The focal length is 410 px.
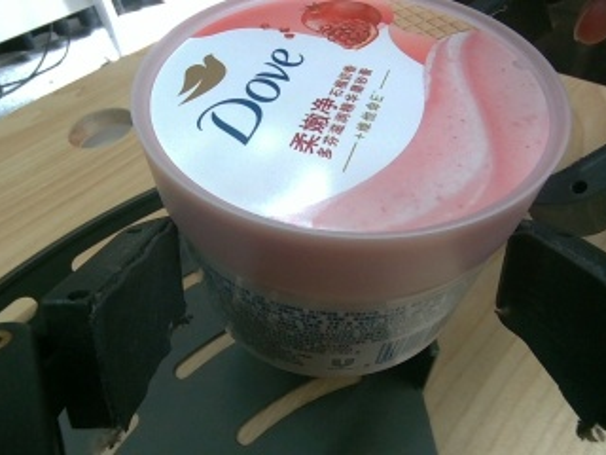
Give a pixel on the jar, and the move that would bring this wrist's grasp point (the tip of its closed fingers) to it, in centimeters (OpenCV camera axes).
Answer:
(347,143), offset (-0.2, -2.2, -4.3)

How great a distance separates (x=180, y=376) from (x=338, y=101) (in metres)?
0.15

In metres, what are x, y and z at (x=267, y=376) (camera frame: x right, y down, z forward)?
(-0.015, 0.063, 0.175)

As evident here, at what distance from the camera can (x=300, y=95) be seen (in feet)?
0.26

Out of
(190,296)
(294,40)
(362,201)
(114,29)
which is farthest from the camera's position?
(114,29)

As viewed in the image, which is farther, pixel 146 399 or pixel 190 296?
pixel 190 296

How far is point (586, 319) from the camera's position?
0.07m

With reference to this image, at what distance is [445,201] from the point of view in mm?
63

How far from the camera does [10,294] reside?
17.6 cm

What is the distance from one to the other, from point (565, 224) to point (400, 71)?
4.8 centimetres

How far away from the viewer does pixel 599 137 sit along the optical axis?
25.8 cm

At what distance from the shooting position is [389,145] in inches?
2.79

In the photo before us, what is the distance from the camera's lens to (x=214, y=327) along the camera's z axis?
192 mm

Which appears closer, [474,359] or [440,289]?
[440,289]

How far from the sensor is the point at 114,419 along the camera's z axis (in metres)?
0.07

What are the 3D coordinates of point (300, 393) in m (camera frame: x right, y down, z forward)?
(-0.001, 0.068, 0.170)

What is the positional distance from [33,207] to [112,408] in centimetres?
23.9

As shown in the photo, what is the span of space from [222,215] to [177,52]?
1.72 inches
